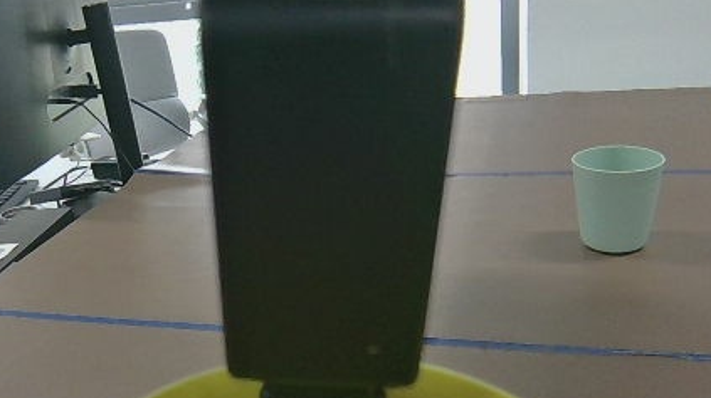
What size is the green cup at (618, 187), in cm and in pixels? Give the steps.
Real span ≈ 10.3 cm
Edges: (618, 145), (618, 252)
Apparent span = 252 − 145 = 107 px
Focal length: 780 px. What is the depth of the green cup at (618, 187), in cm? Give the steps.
Distance from the camera = focal length × real span ÷ apparent span = 780 × 10.3 ÷ 107 = 75.1 cm
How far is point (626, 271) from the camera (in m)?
0.684
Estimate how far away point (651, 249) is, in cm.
71.8
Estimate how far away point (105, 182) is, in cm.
129.6
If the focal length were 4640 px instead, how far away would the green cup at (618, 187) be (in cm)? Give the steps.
Distance from the camera = focal length × real span ÷ apparent span = 4640 × 10.3 ÷ 107 = 446.7 cm
